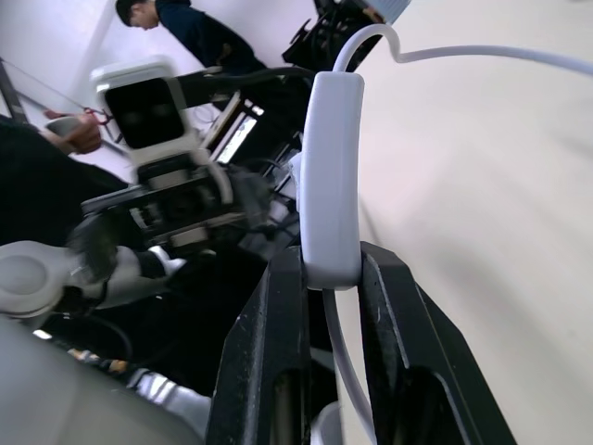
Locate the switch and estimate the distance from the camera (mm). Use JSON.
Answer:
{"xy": [333, 176], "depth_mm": 91}

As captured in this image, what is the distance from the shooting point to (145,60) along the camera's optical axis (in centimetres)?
20.0

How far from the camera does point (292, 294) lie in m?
0.070

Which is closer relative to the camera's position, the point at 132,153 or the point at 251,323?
the point at 251,323

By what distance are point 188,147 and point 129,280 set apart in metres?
0.208

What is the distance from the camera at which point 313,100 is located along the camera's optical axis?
3.89 inches

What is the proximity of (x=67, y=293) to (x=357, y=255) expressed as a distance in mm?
332

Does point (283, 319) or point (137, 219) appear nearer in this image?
point (283, 319)

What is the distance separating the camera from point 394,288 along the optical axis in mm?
71

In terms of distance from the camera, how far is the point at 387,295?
69 mm

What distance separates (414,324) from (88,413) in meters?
0.265

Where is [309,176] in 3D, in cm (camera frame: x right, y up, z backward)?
(0.4, 1.1, -9.1)

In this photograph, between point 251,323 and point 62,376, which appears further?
point 62,376

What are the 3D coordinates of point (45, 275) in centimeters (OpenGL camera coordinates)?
(-21.4, -4.7, -31.5)

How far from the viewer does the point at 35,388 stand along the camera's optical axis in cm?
23.0

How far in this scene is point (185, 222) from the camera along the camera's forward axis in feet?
0.747

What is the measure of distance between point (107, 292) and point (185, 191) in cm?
19.8

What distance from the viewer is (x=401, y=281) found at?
0.238ft
